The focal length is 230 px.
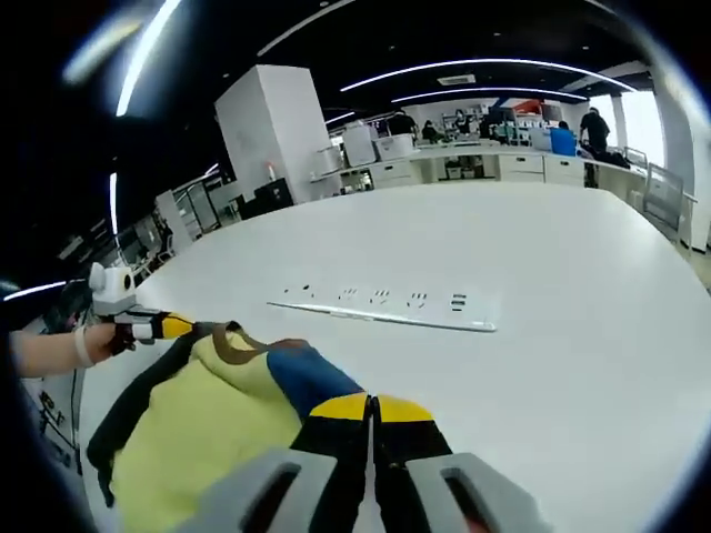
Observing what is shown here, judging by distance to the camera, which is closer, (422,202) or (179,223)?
(422,202)

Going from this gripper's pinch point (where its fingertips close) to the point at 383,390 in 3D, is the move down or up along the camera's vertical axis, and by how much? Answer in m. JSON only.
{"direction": "down", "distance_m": 0.022}

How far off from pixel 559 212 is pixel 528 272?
10.10 inches

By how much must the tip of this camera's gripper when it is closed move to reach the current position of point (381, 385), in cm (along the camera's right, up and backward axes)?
(-0.1, -2.0, -3.8)

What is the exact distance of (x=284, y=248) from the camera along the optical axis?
50.1 centimetres

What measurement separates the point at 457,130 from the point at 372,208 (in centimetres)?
536.8

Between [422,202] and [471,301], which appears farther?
[422,202]

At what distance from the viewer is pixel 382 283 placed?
0.280 metres

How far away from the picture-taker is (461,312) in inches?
8.14

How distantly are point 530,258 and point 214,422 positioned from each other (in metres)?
0.387

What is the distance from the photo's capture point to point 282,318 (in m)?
0.274

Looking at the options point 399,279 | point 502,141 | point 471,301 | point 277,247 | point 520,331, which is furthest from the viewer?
point 502,141

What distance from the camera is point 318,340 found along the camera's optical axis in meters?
0.226

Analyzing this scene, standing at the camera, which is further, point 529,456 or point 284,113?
point 284,113

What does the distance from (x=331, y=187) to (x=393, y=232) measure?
2613 millimetres

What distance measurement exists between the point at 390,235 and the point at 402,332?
0.231 metres

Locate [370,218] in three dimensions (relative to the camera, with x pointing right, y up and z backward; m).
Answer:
(0.005, 0.153, -0.517)

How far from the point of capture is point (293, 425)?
0.459 feet

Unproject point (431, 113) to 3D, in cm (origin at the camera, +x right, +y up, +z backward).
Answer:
(158.7, 433.3, -458.8)

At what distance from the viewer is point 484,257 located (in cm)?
27.3

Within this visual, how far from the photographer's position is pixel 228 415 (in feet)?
0.503

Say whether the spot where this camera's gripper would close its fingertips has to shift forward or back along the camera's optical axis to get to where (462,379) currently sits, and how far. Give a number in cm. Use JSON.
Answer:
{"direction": "forward", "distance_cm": 2.3}

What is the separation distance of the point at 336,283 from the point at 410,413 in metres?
0.237

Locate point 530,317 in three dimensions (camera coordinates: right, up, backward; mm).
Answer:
(146, -28, -175)

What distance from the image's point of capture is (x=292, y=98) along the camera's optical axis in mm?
2105

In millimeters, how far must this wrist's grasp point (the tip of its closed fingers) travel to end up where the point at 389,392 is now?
39

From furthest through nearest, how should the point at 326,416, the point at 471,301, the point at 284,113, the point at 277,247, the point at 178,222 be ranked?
the point at 178,222 → the point at 284,113 → the point at 277,247 → the point at 471,301 → the point at 326,416
